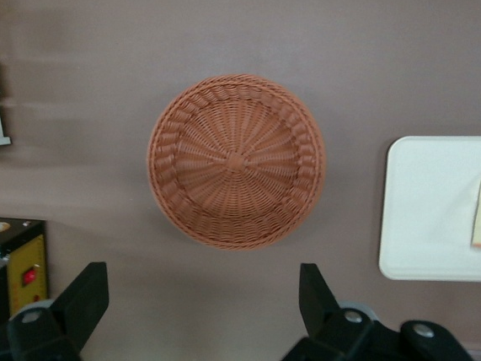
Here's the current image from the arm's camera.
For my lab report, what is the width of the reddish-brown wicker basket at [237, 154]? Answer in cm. 29.0
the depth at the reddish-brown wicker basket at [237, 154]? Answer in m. 0.579
